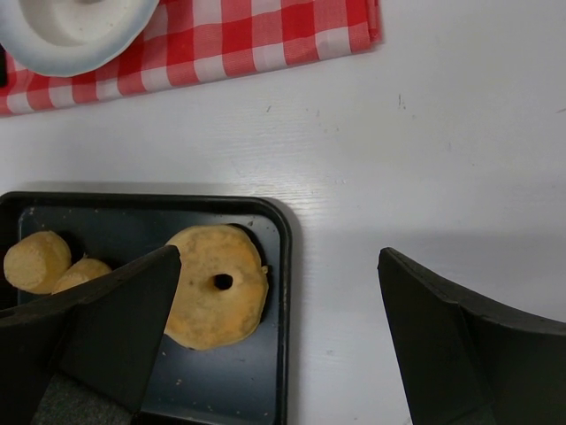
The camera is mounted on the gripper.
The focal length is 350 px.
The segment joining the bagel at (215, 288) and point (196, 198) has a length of 8.2cm.
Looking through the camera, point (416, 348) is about 10.5cm away.
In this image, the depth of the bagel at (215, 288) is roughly 30.6cm.
